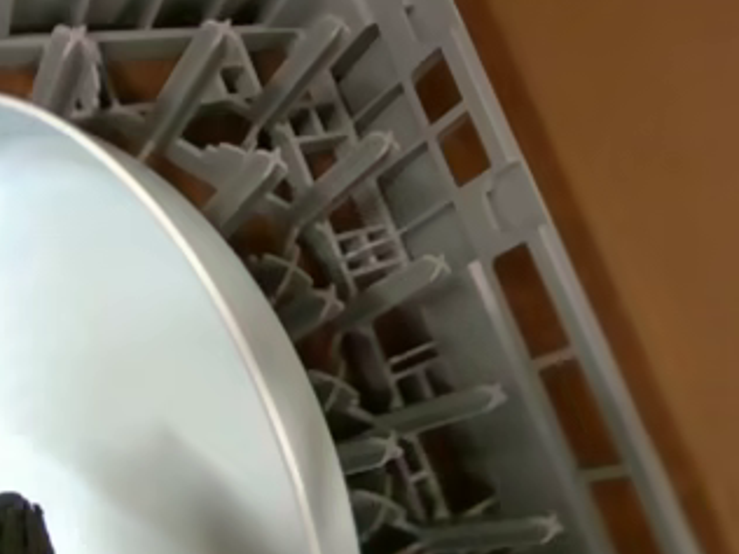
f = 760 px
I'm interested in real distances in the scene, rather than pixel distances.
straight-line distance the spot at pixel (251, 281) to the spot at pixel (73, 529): 10.3 centimetres.
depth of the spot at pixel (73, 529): 18.4 centimetres.
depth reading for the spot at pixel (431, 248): 35.6 centimetres.
